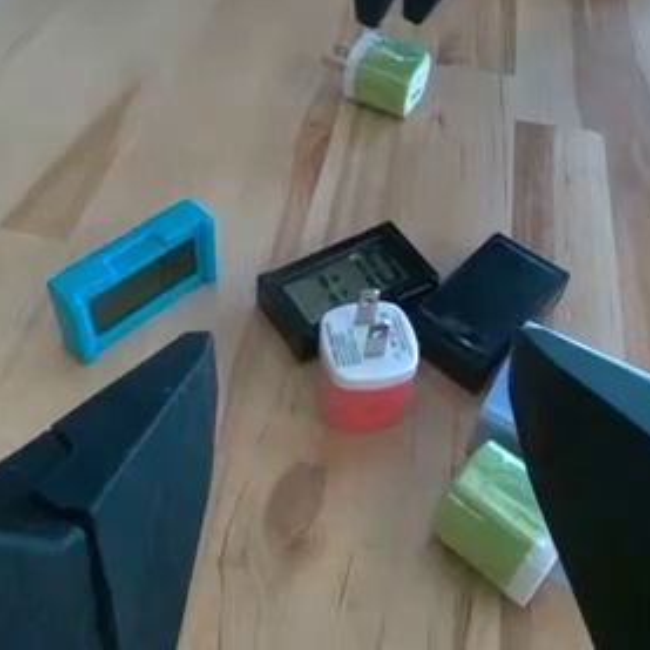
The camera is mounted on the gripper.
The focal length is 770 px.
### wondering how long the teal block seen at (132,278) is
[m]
0.07 m

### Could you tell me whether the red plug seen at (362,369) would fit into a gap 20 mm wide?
No

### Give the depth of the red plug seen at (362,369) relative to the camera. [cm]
24 cm

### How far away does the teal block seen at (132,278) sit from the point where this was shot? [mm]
271 mm

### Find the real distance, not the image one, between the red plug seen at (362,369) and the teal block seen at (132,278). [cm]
9 cm

